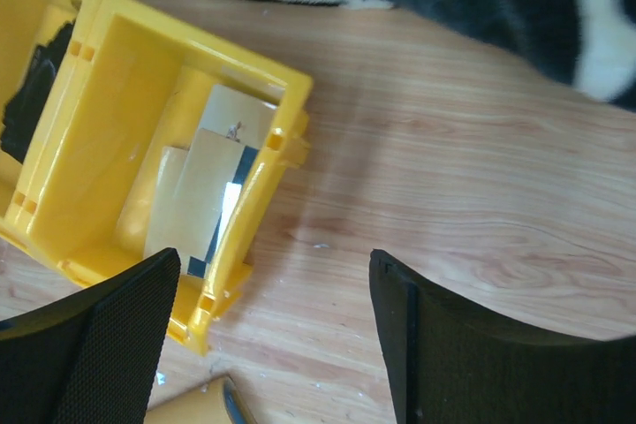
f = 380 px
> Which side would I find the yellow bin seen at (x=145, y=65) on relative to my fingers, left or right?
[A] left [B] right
[A]
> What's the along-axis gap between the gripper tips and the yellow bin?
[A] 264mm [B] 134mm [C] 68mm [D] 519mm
[B]
